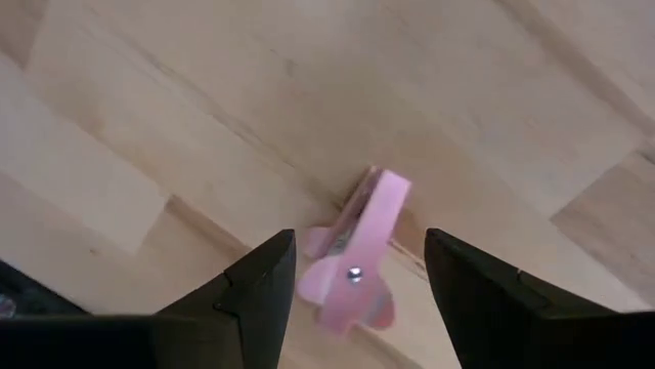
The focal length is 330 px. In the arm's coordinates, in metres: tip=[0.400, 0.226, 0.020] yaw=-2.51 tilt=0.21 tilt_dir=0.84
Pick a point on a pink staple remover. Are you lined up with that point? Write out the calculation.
Pink staple remover: pixel (342, 285)
Going straight down, the gripper lands at: (363, 242)
Error right in the picture: about -0.005 m
Error up in the picture: about -0.008 m
Picture right, in the arm's axes = (cos(yaw), sin(yaw)) = (cos(-2.51), sin(-2.51)) = (-0.807, -0.590)
Picture up, in the arm's axes = (-sin(yaw), cos(yaw)) = (0.590, -0.807)
Move = error right * picture right + error up * picture up = -0.005 * (-0.807, -0.590) + (-0.008) * (0.590, -0.807) = (-0.001, 0.009) m
Target = tip + move = (0.400, 0.226) + (-0.001, 0.009) = (0.399, 0.235) m
Distance to move = sqrt((-0.001)^2 + 0.009^2) = 0.009 m
Lined up (within 0.02 m)? 0.009 < 0.02, so yes
